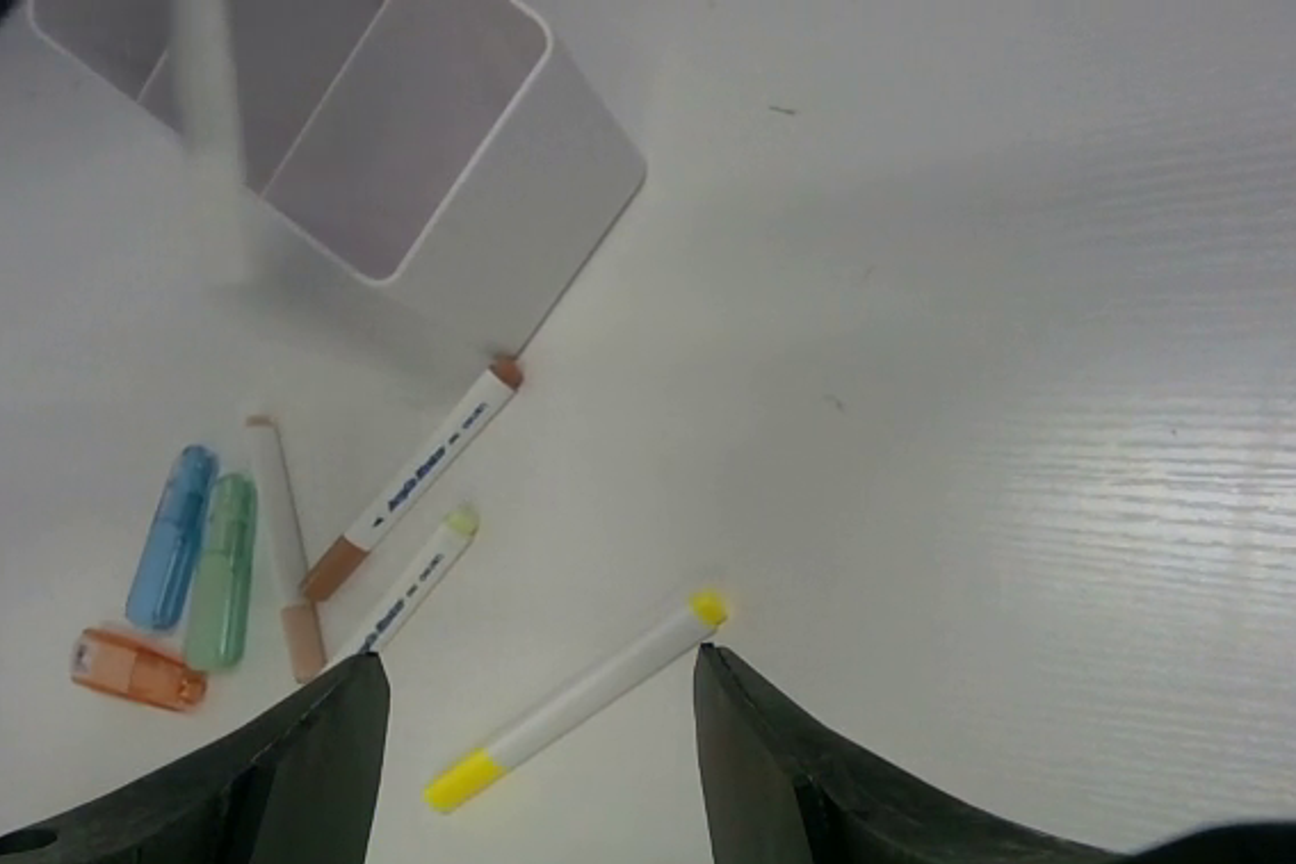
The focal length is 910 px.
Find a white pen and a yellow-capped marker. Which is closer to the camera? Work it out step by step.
White pen: pixel (503, 377), depth ≈ 32.7 cm
Yellow-capped marker: pixel (699, 616), depth ≈ 27.7 cm
Comparison: 27.7 < 32.7
Answer: yellow-capped marker
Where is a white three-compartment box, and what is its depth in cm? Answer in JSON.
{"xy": [432, 137], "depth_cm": 30.4}
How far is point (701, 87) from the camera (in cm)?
31.9
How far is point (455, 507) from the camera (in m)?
0.337
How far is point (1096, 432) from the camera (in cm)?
23.5
